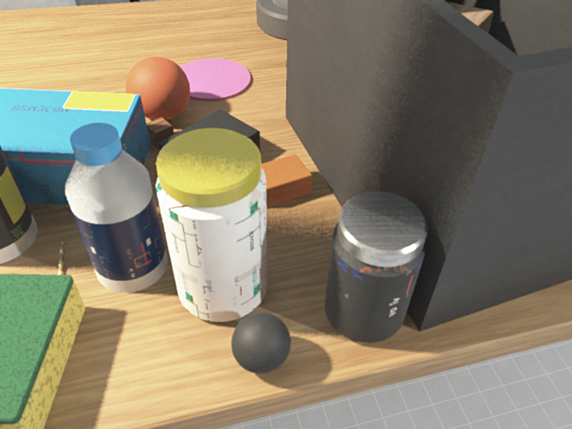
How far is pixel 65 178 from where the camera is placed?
460 millimetres

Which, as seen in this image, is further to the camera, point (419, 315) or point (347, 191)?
point (347, 191)

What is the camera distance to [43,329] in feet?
1.132

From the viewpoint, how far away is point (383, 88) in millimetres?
359

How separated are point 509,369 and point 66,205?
1.022 meters

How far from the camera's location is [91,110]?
1.586 ft

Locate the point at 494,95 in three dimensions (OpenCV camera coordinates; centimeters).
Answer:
(10.3, -5.9, 25.3)

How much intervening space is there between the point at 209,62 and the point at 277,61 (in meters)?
0.087

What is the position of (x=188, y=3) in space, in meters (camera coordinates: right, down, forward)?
(-0.148, -0.321, 0.798)

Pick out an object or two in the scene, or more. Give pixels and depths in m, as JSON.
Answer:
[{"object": "bottle", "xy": [115, 210], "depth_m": 0.354}, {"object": "jar", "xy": [374, 265], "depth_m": 0.321}, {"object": "ball", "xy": [159, 87], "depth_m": 0.533}]

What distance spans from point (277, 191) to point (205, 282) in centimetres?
14.6

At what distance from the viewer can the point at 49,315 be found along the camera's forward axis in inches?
13.90

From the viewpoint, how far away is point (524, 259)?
1.223 feet

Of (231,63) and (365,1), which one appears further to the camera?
(231,63)

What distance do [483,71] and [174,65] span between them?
1.221 feet

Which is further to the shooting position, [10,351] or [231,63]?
[231,63]

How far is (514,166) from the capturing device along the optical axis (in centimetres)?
28.9

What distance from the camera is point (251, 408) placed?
359mm
